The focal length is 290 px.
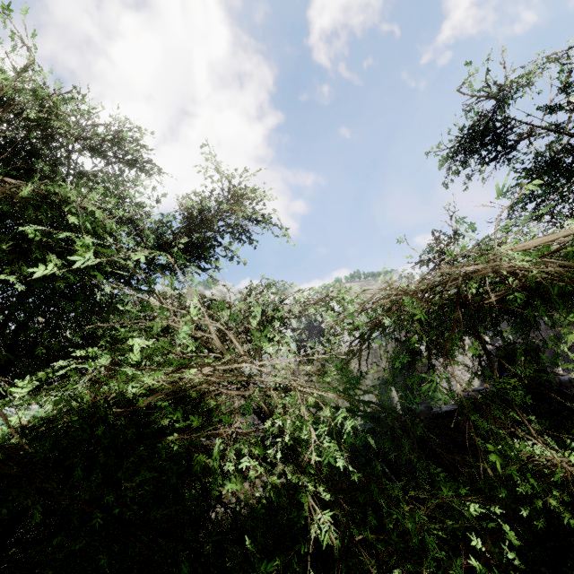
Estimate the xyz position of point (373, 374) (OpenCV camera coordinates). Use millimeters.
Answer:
(8062, 8146, 26734)

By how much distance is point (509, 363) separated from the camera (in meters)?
8.54

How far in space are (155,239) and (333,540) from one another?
5356 mm

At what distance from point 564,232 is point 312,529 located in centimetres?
232

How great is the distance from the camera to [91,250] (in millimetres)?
2070

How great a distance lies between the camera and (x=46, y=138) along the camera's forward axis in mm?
4055

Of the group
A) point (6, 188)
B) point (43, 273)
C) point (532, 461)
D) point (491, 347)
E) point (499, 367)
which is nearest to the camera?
point (43, 273)

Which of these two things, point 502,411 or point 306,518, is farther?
point 306,518

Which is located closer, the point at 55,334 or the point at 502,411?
the point at 502,411

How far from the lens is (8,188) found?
8.99 feet

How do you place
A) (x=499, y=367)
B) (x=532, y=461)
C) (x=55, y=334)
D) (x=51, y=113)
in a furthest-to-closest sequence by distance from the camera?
1. (x=499, y=367)
2. (x=55, y=334)
3. (x=51, y=113)
4. (x=532, y=461)

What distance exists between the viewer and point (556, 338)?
7.11ft

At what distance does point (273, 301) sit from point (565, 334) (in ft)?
14.4

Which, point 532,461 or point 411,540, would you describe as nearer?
point 532,461

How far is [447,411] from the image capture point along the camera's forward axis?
7.52 meters

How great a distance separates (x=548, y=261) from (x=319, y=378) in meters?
1.78

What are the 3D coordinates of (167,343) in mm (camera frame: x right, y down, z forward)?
(-822, 385, 1970)

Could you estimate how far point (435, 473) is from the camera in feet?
5.71

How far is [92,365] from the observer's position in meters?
1.56

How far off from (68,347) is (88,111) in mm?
3900

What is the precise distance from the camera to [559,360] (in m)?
2.12

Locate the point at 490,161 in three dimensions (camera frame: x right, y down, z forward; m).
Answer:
(3.35, -2.06, 4.73)

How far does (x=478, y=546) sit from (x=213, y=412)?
5.83 feet
